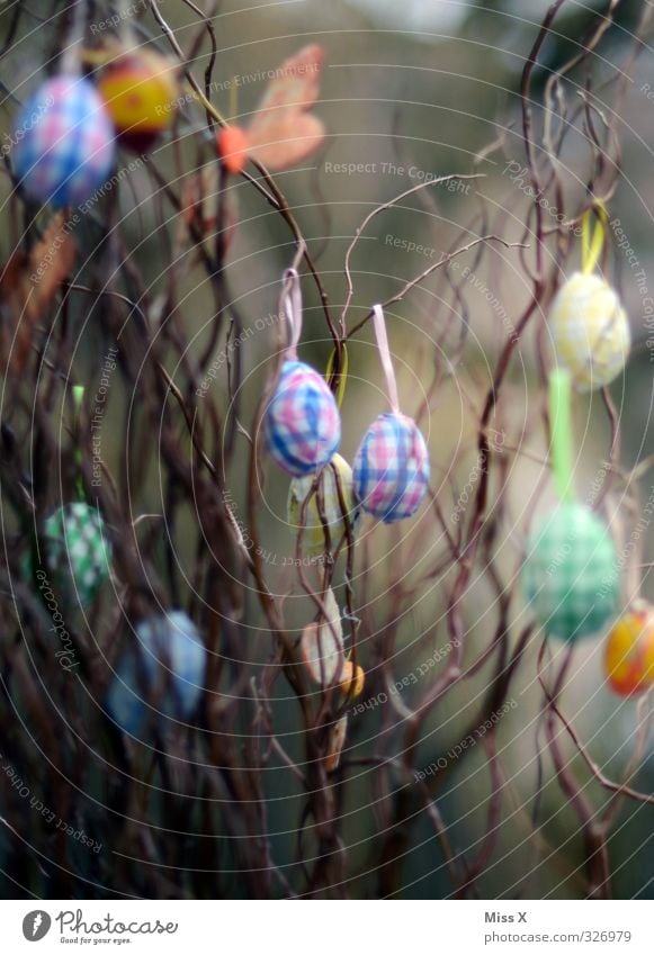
Give me the range from the camera to the pink ribbon located at 385,357.
A: 166.1 cm
B: 76.7 cm
C: 35.4 cm
D: 16.3 cm
Answer: B
How far into the scene is the pink and blue striped egg located at 63,143, counting from the camera?
A: 157.9 cm
B: 36.8 cm
C: 76.2 cm
D: 17.7 cm
Answer: C
Say the depth of the hanging easter egg located at 572,573.
A: 77.4 cm
B: 43.8 cm
Answer: A
